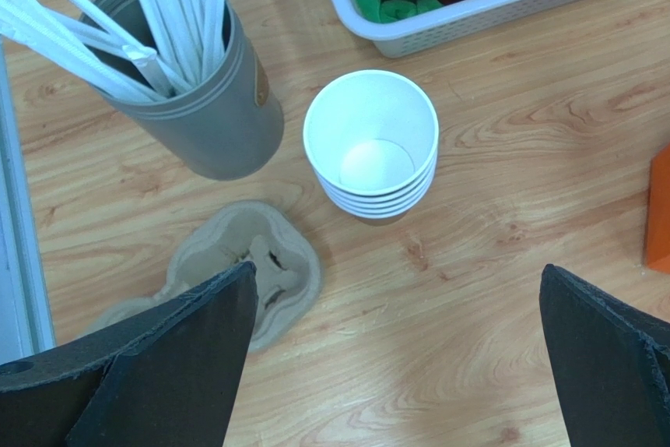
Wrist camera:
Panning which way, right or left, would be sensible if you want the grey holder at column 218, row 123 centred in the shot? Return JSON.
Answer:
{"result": "left"}
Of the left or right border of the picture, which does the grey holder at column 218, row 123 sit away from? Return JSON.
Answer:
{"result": "right"}
